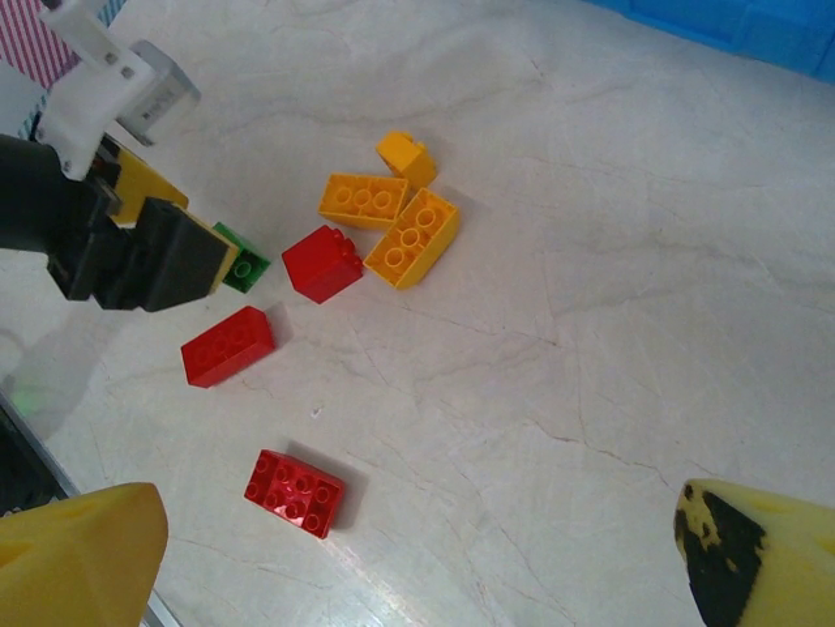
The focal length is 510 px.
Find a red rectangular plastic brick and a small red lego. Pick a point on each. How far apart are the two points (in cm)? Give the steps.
Red rectangular plastic brick: at (236, 342), depth ≈ 35.5 cm
Small red lego: at (322, 264), depth ≈ 33.5 cm
Difference across the image ≈ 8.2 cm
Depth difference = 35.5 - 33.5 = 2.0 cm
Distance = sqrt(difference across the image^2 + depth difference^2) = sqrt(8.2^2 + 2.0^2) = 8.4 cm
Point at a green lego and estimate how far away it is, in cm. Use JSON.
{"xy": [248, 268], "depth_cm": 38.0}
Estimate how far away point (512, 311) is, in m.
0.31
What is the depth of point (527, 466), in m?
0.28
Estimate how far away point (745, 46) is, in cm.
27.7
